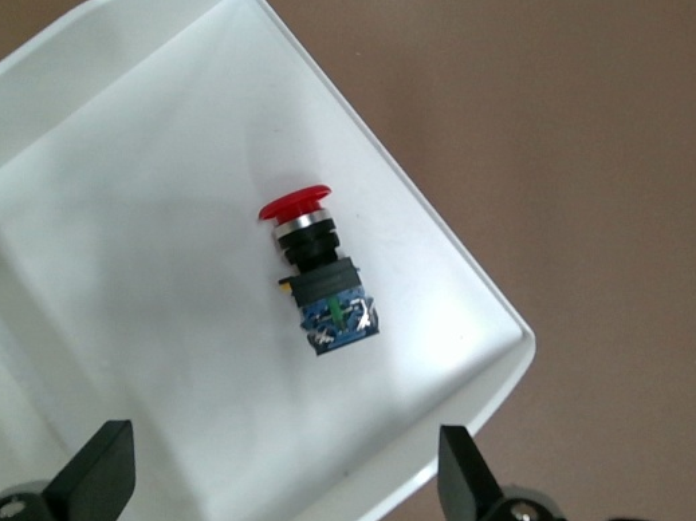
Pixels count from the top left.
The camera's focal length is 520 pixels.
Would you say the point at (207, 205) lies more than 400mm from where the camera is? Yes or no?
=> no
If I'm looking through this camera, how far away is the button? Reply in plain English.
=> The button lies at roughly 249mm from the camera.
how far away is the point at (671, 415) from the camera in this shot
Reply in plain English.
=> Looking through the camera, the point at (671, 415) is about 411mm away.
